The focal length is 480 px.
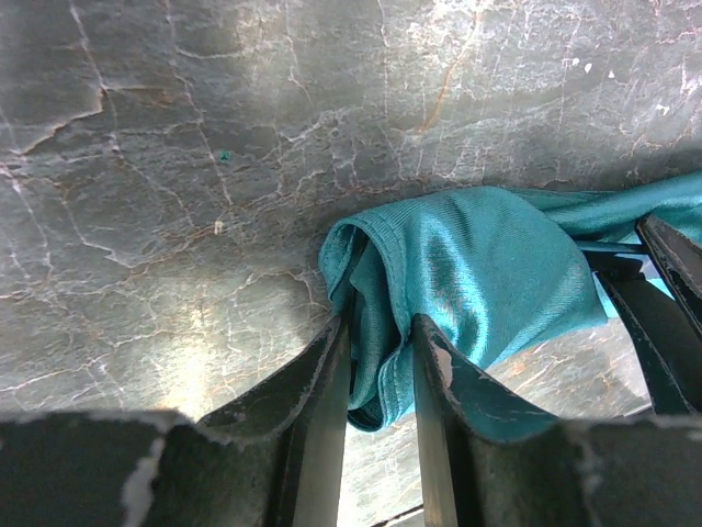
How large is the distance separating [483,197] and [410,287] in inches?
1.60

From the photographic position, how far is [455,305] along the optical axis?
0.142m

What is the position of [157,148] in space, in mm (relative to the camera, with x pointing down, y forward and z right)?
(-24, 100, -40)

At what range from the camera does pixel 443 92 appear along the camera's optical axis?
124mm

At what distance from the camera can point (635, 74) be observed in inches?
6.14

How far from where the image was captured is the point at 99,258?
0.109m

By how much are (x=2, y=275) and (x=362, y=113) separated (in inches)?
3.36

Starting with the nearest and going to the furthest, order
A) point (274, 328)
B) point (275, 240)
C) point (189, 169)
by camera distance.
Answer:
point (189, 169)
point (275, 240)
point (274, 328)

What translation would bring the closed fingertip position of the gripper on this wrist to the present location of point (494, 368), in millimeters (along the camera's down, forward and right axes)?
(37, 99, 67)

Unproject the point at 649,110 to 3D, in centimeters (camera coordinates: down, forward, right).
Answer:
(-5.9, 17.3, 11.5)

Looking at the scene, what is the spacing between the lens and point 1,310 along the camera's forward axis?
0.349 feet

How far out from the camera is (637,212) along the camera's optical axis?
184mm

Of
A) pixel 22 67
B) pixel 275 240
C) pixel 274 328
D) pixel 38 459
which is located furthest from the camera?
pixel 274 328

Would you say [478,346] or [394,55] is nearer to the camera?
[394,55]

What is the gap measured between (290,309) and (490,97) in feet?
0.282

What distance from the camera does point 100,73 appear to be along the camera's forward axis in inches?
3.46

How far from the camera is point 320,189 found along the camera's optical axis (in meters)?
0.125

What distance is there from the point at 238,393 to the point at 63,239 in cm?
7.8

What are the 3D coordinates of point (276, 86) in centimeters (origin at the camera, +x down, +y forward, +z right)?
(-3.8, 10.3, -1.6)

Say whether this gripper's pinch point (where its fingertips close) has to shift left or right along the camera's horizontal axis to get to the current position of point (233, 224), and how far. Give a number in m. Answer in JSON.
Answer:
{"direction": "left", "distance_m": 0.038}

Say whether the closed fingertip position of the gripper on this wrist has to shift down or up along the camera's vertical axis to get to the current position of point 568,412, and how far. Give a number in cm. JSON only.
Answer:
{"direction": "down", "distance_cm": 10.1}

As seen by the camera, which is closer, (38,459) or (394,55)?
(38,459)

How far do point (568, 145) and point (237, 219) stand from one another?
4.63 inches

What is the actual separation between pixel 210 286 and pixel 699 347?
0.557 feet

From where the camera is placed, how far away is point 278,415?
0.250 ft

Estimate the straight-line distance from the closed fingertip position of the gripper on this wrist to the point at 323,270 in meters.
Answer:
0.028

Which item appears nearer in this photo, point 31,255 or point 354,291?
point 31,255
